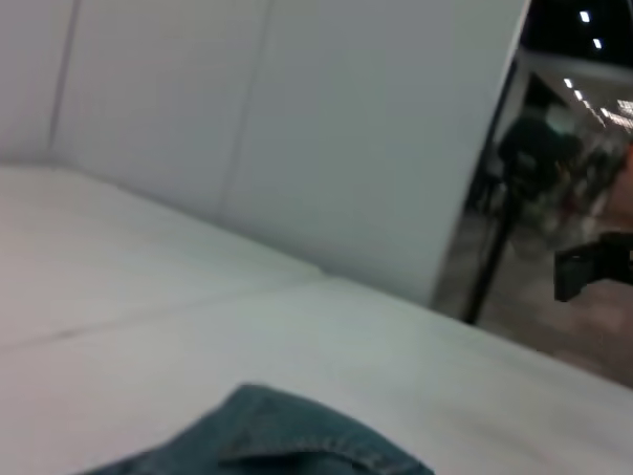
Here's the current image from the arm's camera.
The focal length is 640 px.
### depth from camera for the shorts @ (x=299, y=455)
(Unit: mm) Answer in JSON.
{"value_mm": 377}

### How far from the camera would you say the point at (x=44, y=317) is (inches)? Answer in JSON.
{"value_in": 22.0}

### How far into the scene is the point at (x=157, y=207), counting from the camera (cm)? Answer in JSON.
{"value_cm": 111.0}

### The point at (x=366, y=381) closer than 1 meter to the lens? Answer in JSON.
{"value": true}

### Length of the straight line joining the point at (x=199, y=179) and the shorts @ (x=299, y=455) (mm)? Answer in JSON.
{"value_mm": 793}

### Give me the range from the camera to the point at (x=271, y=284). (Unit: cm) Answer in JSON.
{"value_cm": 81.6}

